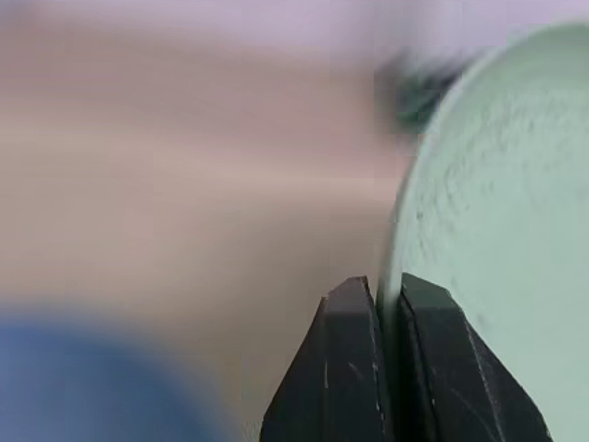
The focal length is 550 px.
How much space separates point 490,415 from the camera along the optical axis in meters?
0.06

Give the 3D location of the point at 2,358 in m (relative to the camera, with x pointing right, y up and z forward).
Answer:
(-0.111, -0.052, 0.211)

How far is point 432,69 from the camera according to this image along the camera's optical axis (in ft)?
1.68

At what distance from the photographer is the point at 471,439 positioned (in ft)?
0.20

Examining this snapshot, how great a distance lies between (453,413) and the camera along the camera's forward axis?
0.207 feet

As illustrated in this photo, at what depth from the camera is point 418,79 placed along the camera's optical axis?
48.3cm

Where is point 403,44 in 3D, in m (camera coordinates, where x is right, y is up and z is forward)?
(0.101, 0.163, 0.507)

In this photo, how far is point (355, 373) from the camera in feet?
0.22

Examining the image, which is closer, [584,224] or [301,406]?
[301,406]

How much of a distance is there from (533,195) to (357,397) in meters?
0.10

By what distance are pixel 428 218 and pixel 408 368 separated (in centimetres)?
5.7

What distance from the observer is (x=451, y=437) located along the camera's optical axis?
0.198 ft

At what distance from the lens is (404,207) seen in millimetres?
105

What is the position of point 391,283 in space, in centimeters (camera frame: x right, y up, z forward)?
(1.6, -1.0, 8.9)

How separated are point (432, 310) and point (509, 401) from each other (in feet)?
0.06

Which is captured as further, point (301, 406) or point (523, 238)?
point (523, 238)

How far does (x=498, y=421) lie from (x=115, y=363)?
181mm

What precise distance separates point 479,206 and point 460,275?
0.065 feet

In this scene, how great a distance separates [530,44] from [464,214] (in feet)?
0.17

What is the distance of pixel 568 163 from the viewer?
0.15 metres
